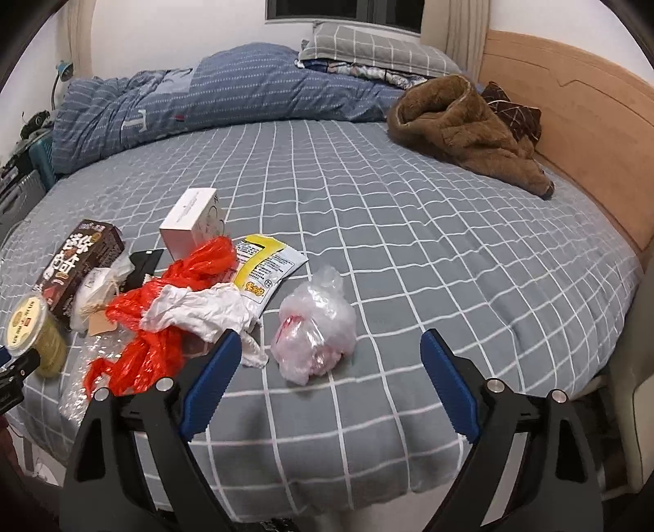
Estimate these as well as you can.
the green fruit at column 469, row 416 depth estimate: Green fruit not found
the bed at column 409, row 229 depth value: 32.0 cm
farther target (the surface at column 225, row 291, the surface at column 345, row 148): The surface at column 345, row 148
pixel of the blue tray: Not visible
